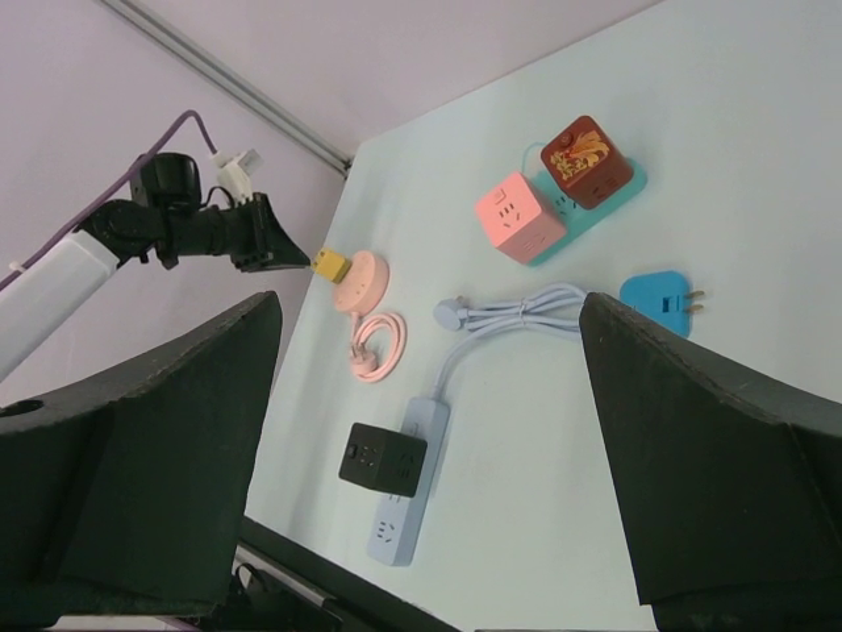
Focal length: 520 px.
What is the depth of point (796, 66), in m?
0.417
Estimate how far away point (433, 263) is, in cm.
67.4
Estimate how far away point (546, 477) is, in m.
0.437
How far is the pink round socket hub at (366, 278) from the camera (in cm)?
74.3
